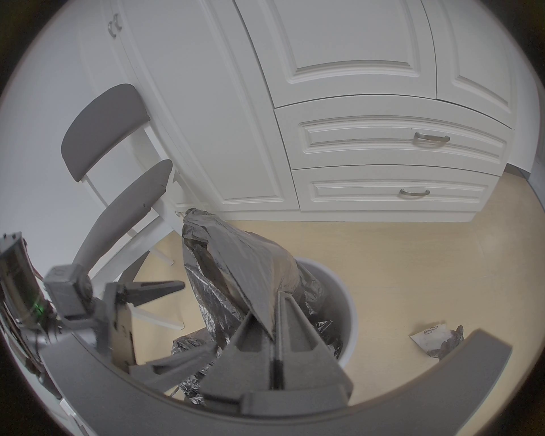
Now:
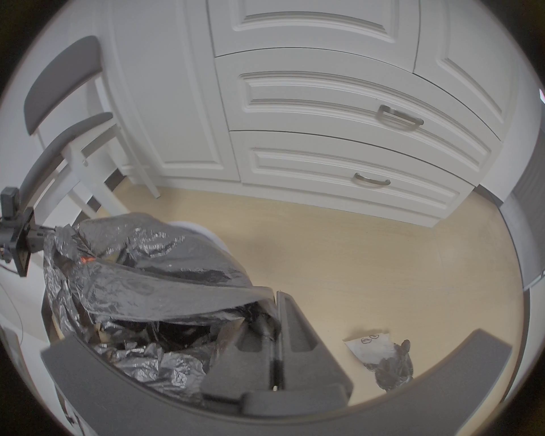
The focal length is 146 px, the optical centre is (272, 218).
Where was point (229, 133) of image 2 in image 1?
[291, 172]
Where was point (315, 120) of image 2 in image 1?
[364, 154]
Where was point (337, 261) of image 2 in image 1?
[395, 268]
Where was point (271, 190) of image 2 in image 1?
[328, 214]
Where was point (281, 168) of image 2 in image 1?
[336, 195]
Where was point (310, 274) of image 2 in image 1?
[374, 282]
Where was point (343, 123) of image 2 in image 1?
[386, 153]
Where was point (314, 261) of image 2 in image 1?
[376, 271]
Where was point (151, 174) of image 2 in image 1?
[209, 210]
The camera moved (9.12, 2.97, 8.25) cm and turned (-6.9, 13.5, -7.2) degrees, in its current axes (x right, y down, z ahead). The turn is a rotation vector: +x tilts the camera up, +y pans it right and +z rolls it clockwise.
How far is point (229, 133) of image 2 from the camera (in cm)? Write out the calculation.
In image 1: (291, 172)
Lens distortion: too large to triangulate
Depth by eye ≈ 35.1 cm
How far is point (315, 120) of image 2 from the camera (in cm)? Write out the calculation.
In image 1: (364, 154)
Lens distortion: too large to triangulate
Depth by eye ≈ 28.1 cm
